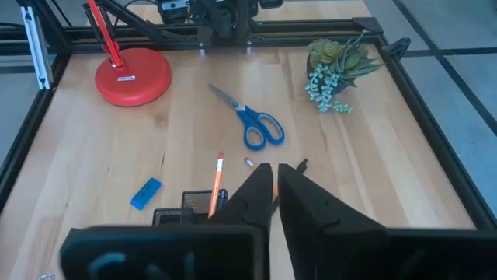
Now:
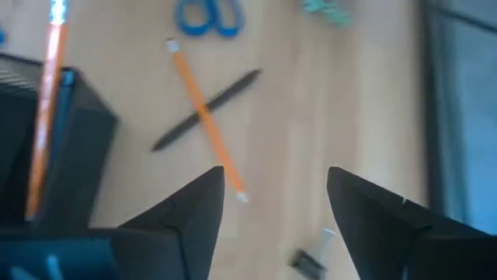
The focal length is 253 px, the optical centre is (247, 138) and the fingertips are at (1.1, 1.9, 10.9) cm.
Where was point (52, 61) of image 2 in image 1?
[216, 188]
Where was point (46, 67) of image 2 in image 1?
[214, 192]
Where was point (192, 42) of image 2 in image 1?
[259, 155]
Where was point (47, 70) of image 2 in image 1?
[214, 193]
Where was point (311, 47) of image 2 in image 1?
[333, 133]
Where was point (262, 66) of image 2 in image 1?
[305, 156]
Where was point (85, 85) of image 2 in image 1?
[226, 196]
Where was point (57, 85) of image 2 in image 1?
[218, 198]
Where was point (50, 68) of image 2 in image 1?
[215, 192]
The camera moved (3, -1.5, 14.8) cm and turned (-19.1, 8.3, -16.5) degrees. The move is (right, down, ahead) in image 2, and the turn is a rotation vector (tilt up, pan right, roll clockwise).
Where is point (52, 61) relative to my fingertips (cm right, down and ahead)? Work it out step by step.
Same point in image 1: (216, 188)
Lens distortion: small
Without the rotation = (216, 188) rotated by (19.1, -8.3, 16.5) degrees = (177, 87)
Parallax in x = 177 - 52 = 125 px
Pixels from centre = 177 - 247 = -70 px
Depth = (focal length * move right - pixels from centre * move ahead) / parallax = (253 * 3 - (-70) * 14.8) / 125 = (759 - (-1036)) / 125 = 1795 / 125 = 14.4 cm
Right of the camera ≈ -11.3 cm
Down from the camera ≈ -4.4 cm
Offset = (right, down, depth) - fingertips = (-11.3, -4.4, 14.4) - (1.1, 1.9, 10.9) = (-12.4, -6.3, 3.5) cm
Would closing now pinch that exact spot? no
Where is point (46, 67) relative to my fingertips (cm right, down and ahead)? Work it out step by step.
Same point in image 1: (214, 192)
Lens distortion: small
Without the rotation = (214, 192) rotated by (19.1, -8.3, 16.5) degrees = (174, 91)
Parallax in x = 174 - 46 = 128 px
Pixels from centre = 174 - 247 = -73 px
Depth = (focal length * move right - pixels from centre * move ahead) / parallax = (253 * 3 - (-73) * 14.8) / 128 = (759 - (-1080.4)) / 128 = 1839.4 / 128 = 14.4 cm
Right of the camera ≈ -11.6 cm
Down from the camera ≈ -4.1 cm
Offset = (right, down, depth) - fingertips = (-11.6, -4.1, 14.4) - (1.1, 1.9, 10.9) = (-12.7, -6.0, 3.5) cm
Would closing now pinch that exact spot? no
